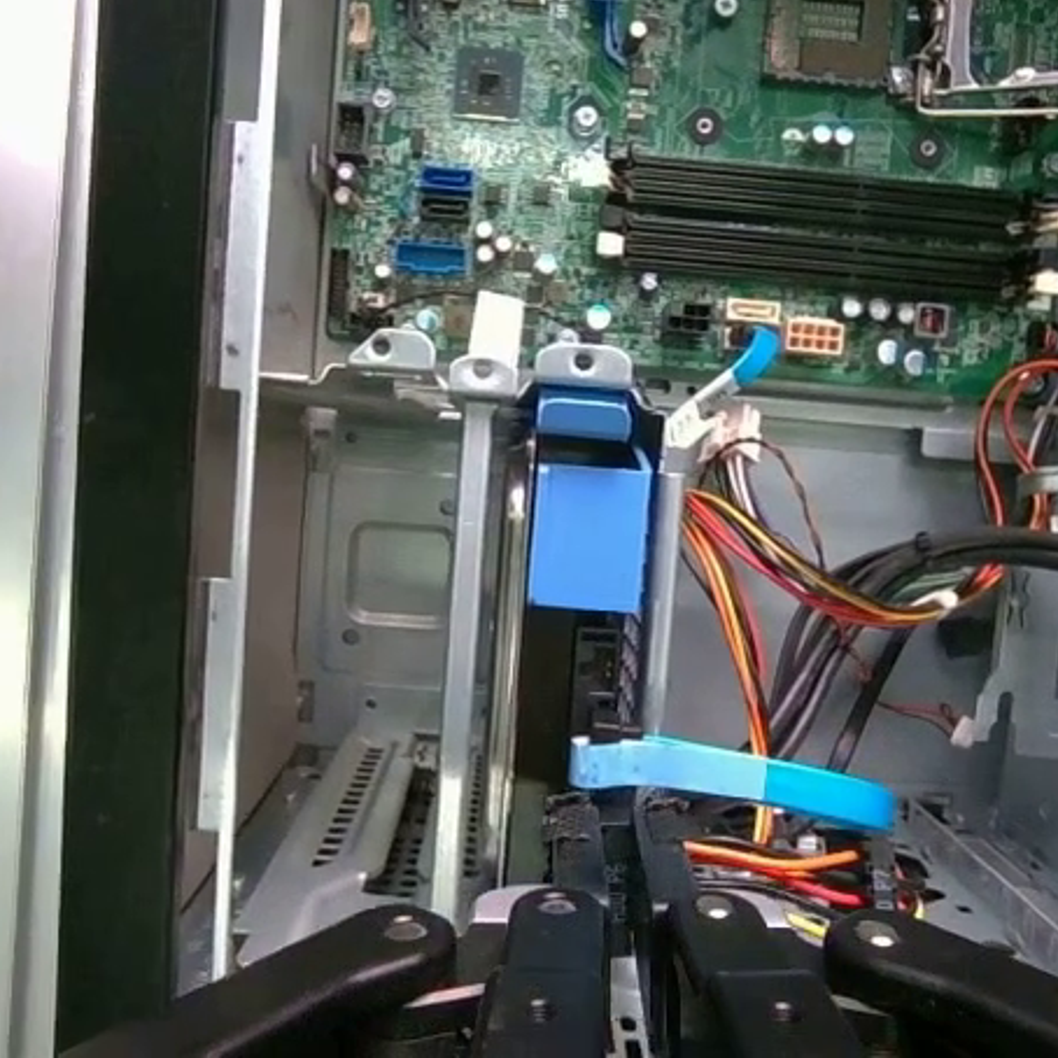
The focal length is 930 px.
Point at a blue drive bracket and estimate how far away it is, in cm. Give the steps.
Position in the image: (653, 760)
Edges: (572, 755), (895, 802)
Size in the image = sqrt((895 - 572)^2 + (802 - 755)^2) = 326 px
Actual size ≈ 6.2 cm
Distance from the camera = focal length * actual size / size in the image = 930 * 6.2 / 326 = 17.7 cm
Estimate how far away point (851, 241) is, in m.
0.303
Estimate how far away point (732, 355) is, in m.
0.309
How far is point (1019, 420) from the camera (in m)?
0.317
